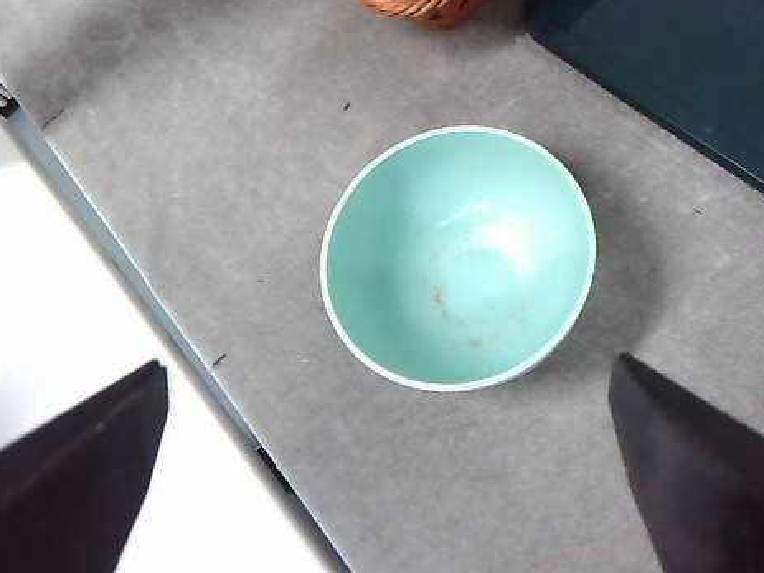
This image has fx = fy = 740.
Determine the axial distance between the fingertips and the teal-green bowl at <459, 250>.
~23.2 centimetres
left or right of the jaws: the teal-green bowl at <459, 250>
Right
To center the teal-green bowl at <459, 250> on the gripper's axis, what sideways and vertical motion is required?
Right by 3.5 centimetres, down by 8.4 centimetres
